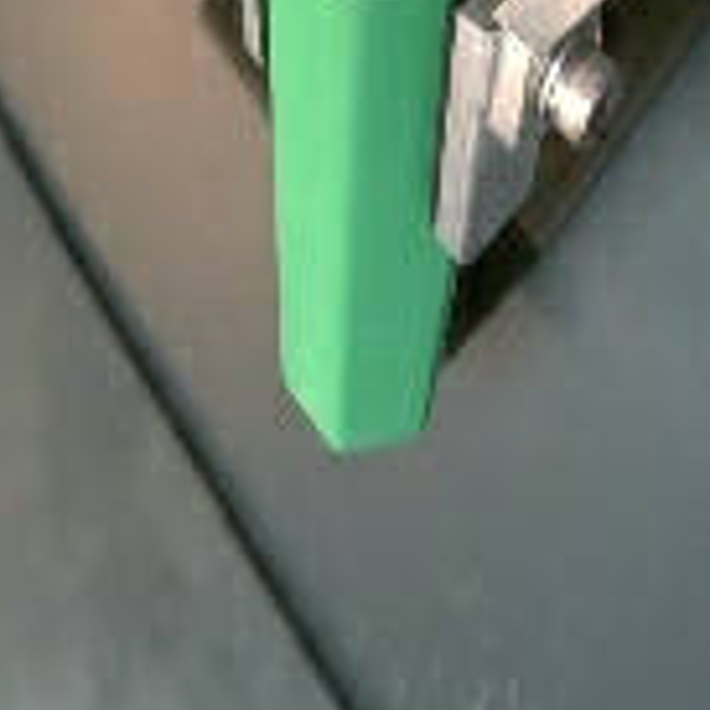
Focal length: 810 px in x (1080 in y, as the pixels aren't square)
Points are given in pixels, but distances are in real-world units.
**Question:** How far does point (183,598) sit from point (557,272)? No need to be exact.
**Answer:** 17 cm

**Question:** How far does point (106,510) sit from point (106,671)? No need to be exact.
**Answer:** 5 cm

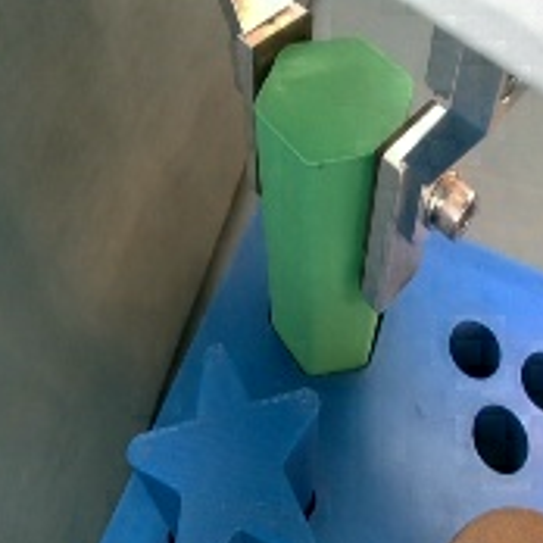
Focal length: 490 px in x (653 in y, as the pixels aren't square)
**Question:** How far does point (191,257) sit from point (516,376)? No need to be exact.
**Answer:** 15 cm

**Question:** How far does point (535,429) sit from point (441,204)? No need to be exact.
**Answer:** 8 cm

